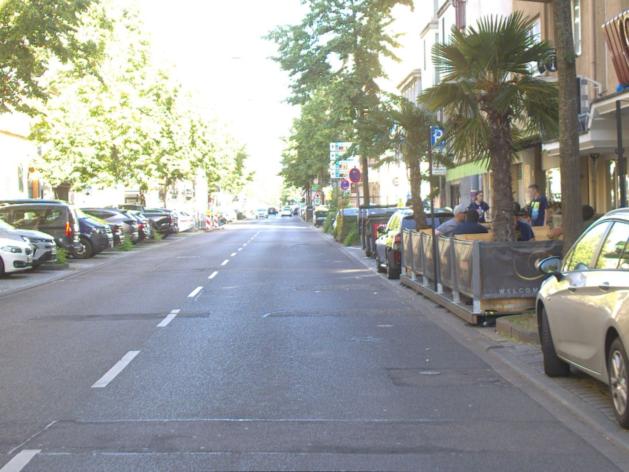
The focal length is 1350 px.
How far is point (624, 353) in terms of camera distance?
925 cm

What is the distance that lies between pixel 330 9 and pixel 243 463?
44.4 m

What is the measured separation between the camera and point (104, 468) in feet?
25.8

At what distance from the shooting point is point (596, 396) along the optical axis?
10505mm

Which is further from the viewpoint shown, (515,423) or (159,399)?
(159,399)

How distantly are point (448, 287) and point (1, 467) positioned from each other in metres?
13.1

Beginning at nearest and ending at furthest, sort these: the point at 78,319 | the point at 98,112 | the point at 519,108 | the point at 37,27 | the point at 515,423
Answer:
the point at 515,423
the point at 519,108
the point at 78,319
the point at 37,27
the point at 98,112

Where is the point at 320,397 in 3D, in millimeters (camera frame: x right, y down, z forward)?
(43, 1258, 10560)

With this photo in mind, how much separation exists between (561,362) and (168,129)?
2023 inches

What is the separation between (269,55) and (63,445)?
42.9 metres

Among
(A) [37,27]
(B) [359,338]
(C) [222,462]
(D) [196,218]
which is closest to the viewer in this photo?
(C) [222,462]

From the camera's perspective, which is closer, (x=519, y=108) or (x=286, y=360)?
(x=286, y=360)

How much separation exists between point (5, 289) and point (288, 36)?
2893 cm

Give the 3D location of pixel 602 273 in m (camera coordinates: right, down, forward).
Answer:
(2.18, 0.28, 10.22)

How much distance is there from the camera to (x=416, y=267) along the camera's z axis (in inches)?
1036

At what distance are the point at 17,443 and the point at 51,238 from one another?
2568cm

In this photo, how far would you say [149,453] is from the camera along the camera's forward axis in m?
8.28

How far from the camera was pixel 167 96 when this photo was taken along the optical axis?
62.4 metres

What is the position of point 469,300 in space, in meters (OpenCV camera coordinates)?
(2.11, 0.87, 18.44)

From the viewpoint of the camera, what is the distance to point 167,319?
18.1 meters

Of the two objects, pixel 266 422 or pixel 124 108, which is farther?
pixel 124 108

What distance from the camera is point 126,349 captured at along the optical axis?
14.3 metres

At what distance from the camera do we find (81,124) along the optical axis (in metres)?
50.8
